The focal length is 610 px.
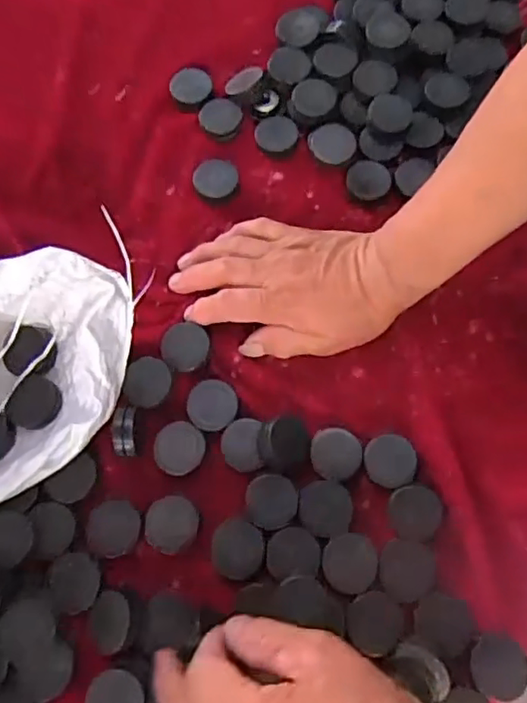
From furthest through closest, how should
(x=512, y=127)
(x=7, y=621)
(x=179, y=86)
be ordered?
1. (x=179, y=86)
2. (x=7, y=621)
3. (x=512, y=127)

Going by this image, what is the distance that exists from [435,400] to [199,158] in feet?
0.819

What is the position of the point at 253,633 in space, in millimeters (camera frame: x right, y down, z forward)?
(-4, 138, 311)

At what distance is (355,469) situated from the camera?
404mm

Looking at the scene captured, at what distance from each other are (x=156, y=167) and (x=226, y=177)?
6.1 cm

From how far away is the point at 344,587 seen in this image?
377 mm

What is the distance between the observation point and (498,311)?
424 millimetres

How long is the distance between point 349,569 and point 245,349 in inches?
6.05

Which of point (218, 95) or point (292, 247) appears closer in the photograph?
point (292, 247)

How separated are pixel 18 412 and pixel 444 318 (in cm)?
29.1

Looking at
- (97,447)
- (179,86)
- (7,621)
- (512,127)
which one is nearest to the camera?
(512,127)

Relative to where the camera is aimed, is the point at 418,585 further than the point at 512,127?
Yes

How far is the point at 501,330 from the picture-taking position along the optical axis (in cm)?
42.2

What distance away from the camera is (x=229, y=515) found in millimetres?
388

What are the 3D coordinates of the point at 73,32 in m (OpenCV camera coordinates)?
(-0.153, -0.257, 0.482)

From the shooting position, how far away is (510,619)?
14.55 inches

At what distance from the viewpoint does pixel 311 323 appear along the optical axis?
395 mm

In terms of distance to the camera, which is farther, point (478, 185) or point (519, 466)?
point (519, 466)

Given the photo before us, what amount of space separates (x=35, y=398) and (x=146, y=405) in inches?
2.78

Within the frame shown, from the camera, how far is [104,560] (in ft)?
1.252

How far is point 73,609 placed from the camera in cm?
36.9

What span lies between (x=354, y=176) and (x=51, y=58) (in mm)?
262

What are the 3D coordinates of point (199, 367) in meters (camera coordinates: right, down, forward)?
(-0.043, 0.010, 0.416)
